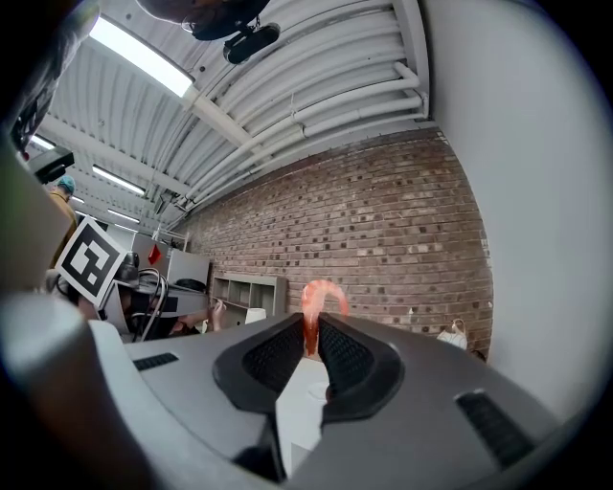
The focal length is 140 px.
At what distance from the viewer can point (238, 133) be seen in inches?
52.25

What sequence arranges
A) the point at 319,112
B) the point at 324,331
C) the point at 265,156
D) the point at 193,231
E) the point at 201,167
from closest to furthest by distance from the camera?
1. the point at 324,331
2. the point at 319,112
3. the point at 265,156
4. the point at 201,167
5. the point at 193,231

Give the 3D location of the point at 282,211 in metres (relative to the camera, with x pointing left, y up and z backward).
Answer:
(0.256, 0.307, -1.348)

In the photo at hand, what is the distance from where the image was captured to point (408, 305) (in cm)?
68.7

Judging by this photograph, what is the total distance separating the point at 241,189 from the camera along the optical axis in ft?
6.21

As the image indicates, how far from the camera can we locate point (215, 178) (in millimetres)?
1910

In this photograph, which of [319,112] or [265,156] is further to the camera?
[265,156]

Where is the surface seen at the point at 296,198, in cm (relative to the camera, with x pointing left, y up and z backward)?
(11.6, 41.3, -130.2)

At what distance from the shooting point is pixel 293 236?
3.933ft

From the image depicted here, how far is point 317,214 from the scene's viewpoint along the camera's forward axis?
3.749 feet

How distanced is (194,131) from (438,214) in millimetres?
2756

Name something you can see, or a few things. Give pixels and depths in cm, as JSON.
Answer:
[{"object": "shrimp", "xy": [316, 309], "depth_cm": 11.7}]

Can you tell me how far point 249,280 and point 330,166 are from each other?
1221mm

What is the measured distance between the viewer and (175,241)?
95.59 inches

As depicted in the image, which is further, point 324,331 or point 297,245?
point 297,245

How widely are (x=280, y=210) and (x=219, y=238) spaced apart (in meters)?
1.09

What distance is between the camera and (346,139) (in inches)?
48.22

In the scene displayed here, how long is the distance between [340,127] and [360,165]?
0.40 metres
